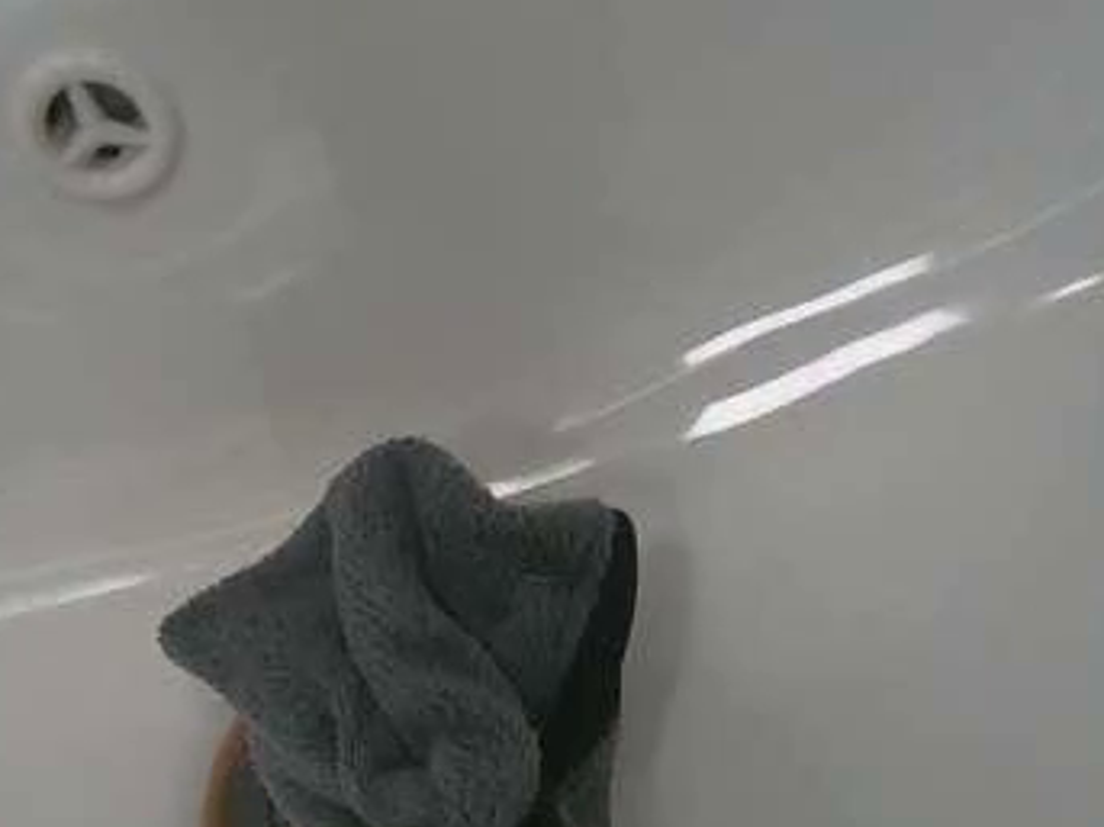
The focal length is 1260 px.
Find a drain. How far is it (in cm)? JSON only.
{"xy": [91, 120], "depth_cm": 22.7}
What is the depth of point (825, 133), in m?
0.212
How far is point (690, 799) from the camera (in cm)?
22.8
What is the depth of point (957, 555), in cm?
21.3
